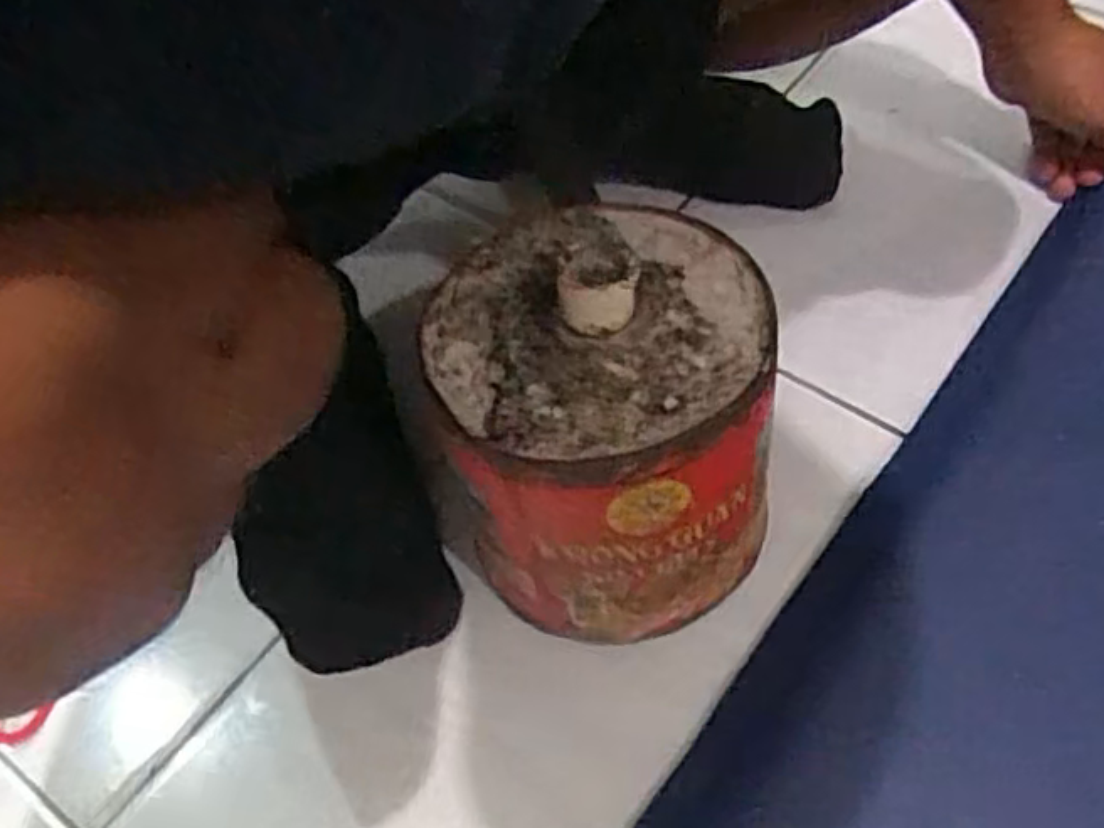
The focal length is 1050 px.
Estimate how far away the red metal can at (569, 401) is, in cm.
48.5
